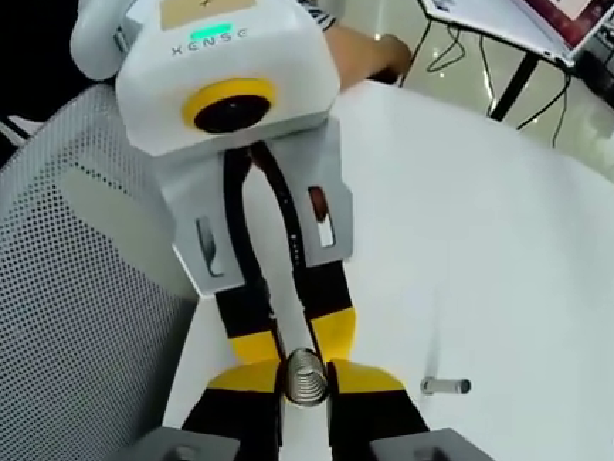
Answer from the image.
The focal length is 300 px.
### Would you say the short metal pin @ 443,386 lies more than 14 inches from where the camera is?
No.

### Would you say the spring @ 305,378 lies more than 8 inches from where the camera is?
No.

### Would you say the spot at pixel 204,244 lies more than 8 inches from where the camera is?
No.

